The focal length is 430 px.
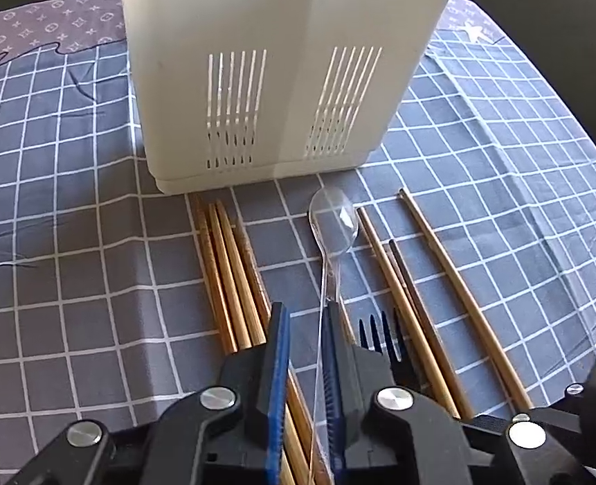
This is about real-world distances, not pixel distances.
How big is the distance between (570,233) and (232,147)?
24.8 centimetres

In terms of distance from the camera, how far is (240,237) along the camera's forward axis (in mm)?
225

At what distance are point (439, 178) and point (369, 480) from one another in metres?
0.23

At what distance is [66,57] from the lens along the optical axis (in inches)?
10.91

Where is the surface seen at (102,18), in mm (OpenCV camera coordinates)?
(-174, -193, 308)

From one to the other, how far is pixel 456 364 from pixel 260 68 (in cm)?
17.5

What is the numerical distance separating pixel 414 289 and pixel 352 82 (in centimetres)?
11.4

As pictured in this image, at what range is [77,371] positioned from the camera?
0.18 metres

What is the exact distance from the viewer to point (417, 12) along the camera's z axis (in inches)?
6.26

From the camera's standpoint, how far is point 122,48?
0.951 ft

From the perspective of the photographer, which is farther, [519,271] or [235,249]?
[519,271]

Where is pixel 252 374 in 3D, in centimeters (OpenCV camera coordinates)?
(-1.0, 2.9, 9.1)

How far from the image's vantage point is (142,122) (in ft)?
0.59

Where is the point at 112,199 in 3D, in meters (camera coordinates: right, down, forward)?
(-0.105, -0.023, 0.225)

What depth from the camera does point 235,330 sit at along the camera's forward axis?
199 mm

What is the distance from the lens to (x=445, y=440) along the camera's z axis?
0.07 metres

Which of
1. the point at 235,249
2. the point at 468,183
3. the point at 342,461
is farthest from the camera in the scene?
the point at 468,183

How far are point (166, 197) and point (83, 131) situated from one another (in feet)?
0.27

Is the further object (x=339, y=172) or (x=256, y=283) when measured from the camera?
(x=339, y=172)

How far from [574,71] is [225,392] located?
2.841 feet

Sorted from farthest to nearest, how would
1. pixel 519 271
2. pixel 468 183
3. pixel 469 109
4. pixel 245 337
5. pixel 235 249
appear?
pixel 469 109 → pixel 468 183 → pixel 519 271 → pixel 235 249 → pixel 245 337

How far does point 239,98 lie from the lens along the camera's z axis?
18.0 cm

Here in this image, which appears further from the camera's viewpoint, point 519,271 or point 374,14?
point 519,271
